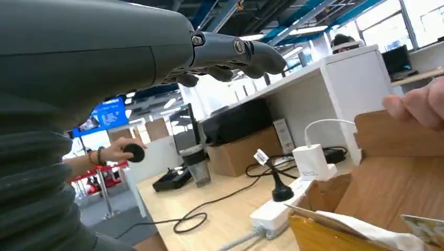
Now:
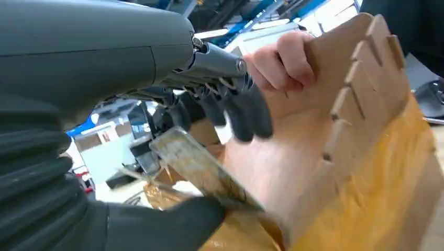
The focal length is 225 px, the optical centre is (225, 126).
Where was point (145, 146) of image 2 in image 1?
[198, 156]
